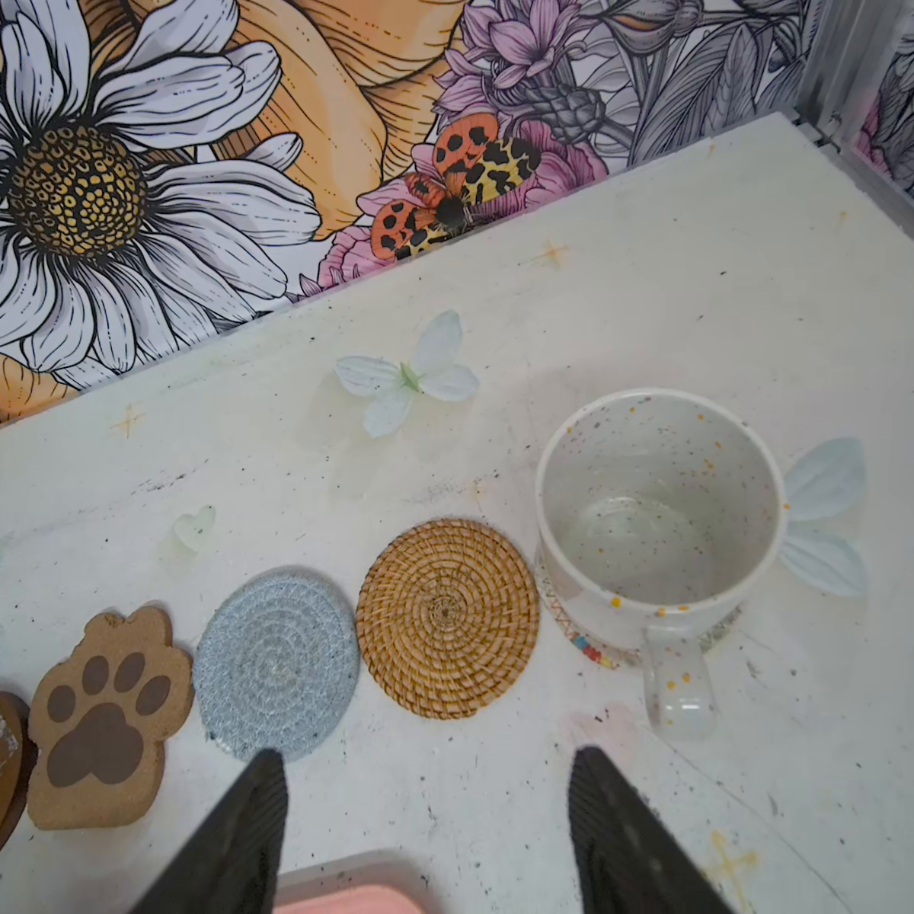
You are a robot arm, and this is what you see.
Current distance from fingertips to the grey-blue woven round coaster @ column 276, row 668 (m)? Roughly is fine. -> 0.23 metres
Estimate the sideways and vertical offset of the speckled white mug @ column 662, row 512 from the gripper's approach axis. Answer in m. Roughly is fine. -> 0.13 metres right, 0.05 metres down
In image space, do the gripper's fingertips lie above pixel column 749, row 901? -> yes
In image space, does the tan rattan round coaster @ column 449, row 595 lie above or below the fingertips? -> above
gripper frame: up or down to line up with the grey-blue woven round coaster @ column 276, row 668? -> down
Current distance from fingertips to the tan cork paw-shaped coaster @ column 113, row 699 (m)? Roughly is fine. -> 0.31 metres
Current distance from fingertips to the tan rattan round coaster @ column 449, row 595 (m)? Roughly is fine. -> 0.21 metres
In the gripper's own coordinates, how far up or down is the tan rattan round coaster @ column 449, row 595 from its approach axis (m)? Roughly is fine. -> 0.10 metres down
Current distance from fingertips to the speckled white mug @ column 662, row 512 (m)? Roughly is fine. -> 0.23 metres
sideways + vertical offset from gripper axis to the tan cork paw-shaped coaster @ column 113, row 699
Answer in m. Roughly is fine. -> 0.20 metres left, 0.17 metres down
